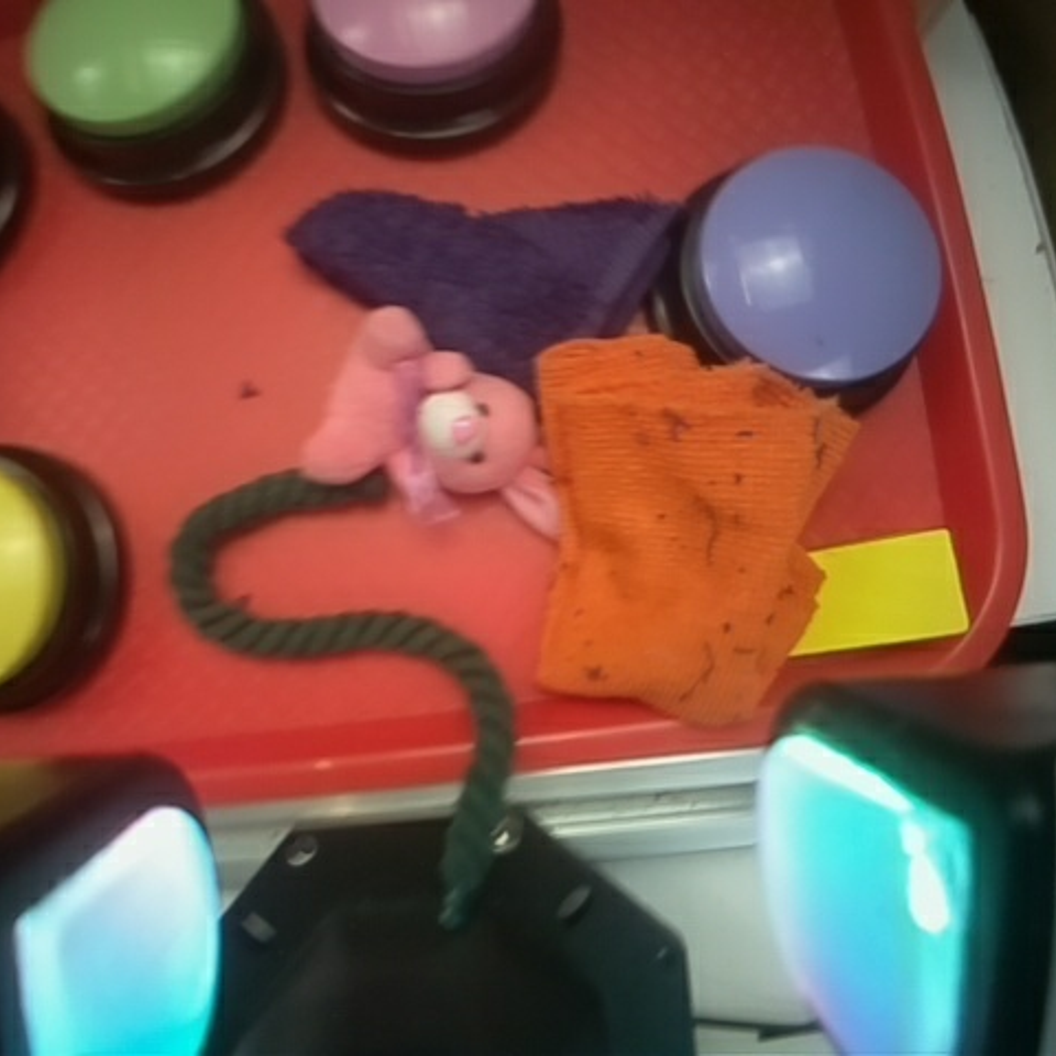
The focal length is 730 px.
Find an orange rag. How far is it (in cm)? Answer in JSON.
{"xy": [691, 471], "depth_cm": 19.0}
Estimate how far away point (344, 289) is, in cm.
23.8
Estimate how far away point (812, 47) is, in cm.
24.7
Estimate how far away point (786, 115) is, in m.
0.246
